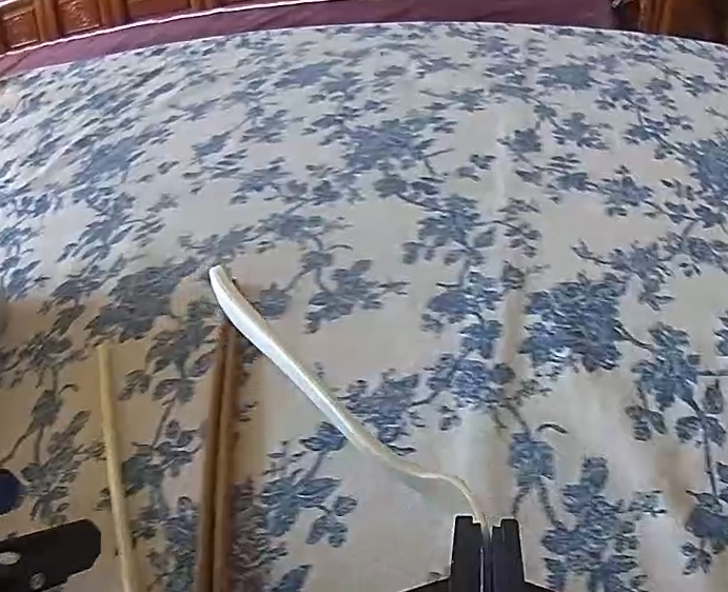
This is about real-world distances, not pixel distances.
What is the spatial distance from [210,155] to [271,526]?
315 mm

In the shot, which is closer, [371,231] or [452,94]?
[371,231]

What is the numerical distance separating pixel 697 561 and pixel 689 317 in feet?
0.426

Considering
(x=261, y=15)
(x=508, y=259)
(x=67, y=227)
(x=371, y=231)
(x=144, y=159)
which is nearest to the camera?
(x=508, y=259)

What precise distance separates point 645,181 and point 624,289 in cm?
11.0

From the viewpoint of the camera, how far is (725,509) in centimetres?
20.1

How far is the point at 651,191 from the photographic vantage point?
36.5cm

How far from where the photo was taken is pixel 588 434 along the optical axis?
0.238m

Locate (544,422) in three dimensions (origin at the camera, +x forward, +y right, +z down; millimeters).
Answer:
(246, 71, 50)

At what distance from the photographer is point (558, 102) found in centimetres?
46.9

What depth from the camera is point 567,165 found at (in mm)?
395

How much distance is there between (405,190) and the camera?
38.9 cm

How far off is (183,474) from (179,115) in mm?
380

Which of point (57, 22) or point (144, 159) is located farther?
point (57, 22)

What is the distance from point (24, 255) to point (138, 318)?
0.480 feet

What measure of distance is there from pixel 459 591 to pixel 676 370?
20.1cm

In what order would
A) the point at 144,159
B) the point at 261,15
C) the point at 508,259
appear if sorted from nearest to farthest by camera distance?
the point at 508,259 < the point at 144,159 < the point at 261,15

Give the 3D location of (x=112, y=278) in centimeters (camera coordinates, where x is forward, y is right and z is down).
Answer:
(36.6, -15.0, -1.3)

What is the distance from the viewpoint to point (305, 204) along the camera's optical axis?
39.1 cm

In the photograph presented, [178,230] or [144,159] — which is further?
[144,159]

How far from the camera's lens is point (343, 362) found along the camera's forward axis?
0.286 metres

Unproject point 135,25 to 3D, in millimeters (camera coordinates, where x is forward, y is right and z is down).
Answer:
(1340, -542, -623)

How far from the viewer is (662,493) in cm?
21.0
